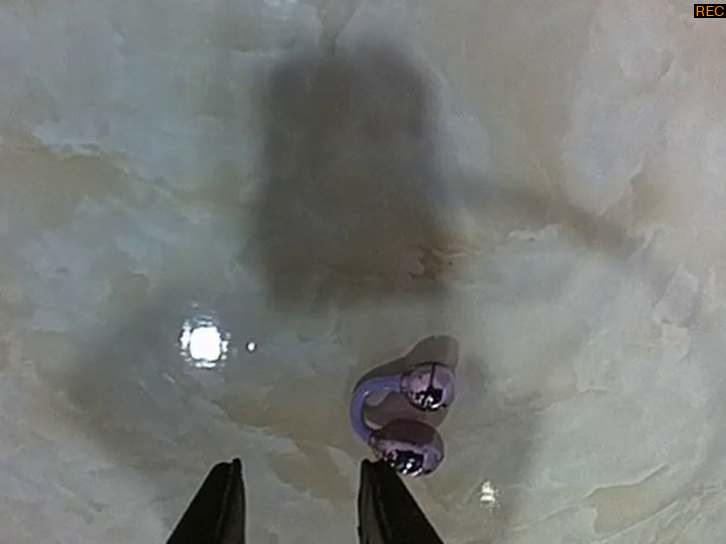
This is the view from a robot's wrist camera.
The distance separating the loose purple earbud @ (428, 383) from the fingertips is 5.3 centimetres.
